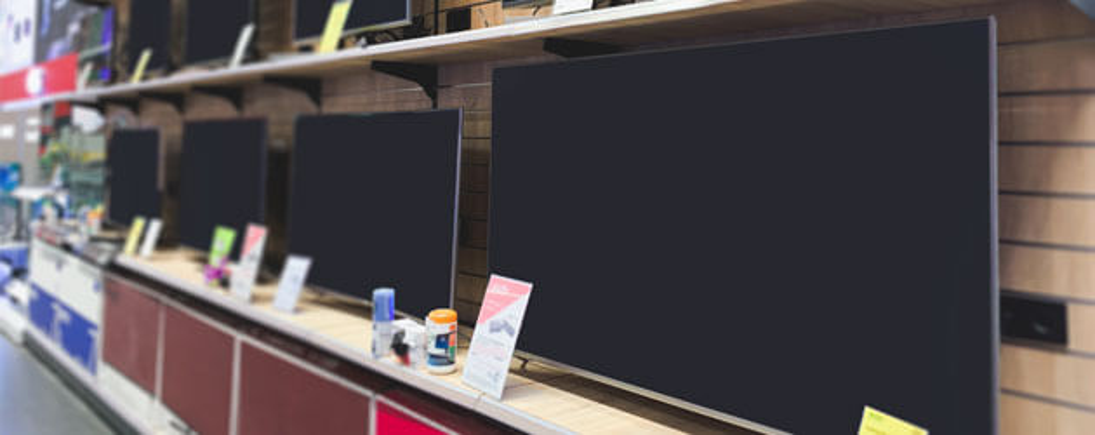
object length the price tag at (496, 334) ... 0.7 feet.
estimated width of the shelf bracket at (577, 47) ... 0.1 feet.
approx. length of the small bottle at (383, 321) ... 0.5 feet.
